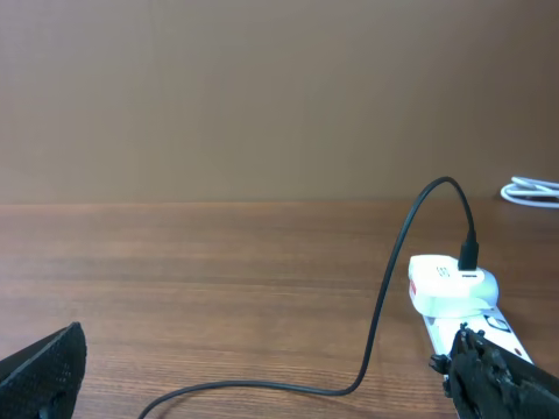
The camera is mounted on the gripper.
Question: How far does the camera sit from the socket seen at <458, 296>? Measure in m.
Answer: Approximately 0.322 meters.

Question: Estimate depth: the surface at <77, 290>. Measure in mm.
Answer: Approximately 428 millimeters.

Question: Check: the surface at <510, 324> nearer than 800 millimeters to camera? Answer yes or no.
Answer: Yes.

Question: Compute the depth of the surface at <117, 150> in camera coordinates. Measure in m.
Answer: Approximately 0.621 meters.

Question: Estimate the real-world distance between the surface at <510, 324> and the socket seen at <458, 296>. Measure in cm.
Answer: Approximately 7.7 centimeters.

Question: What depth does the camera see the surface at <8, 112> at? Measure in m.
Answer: Approximately 0.605 meters.

